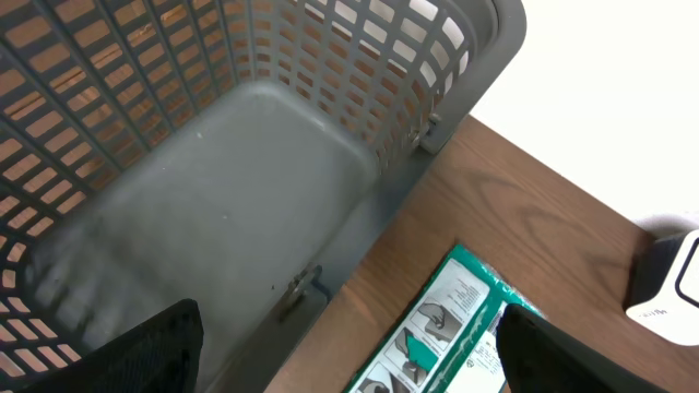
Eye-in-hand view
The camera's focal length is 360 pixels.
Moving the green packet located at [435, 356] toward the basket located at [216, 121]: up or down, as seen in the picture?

up

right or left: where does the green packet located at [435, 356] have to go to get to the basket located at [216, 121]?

left

